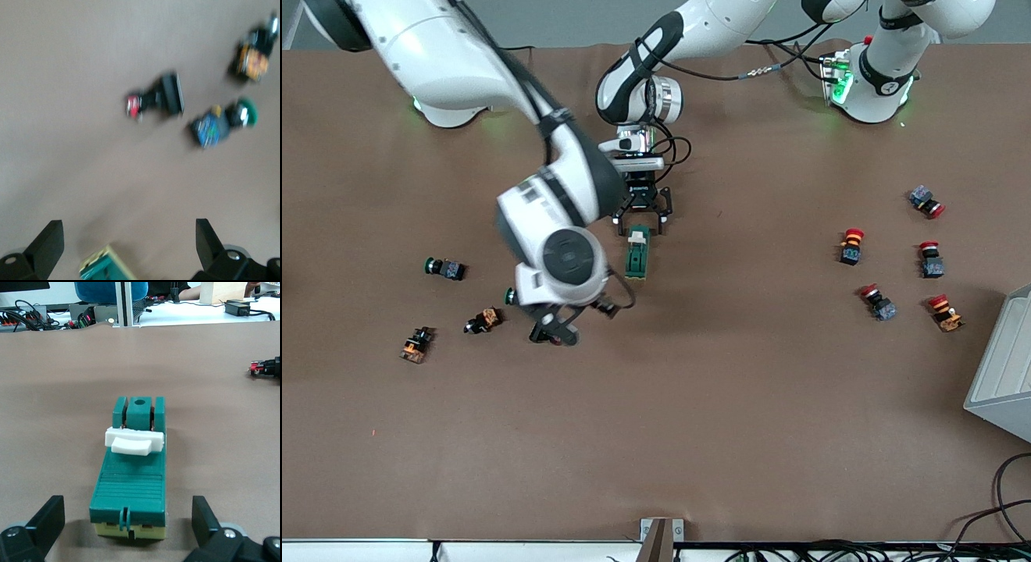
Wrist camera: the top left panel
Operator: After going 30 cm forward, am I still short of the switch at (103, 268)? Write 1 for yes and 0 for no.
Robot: 0
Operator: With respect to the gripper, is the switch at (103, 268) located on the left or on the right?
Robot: Left
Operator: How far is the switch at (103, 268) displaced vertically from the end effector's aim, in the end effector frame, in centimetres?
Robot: Down: 11.8 cm
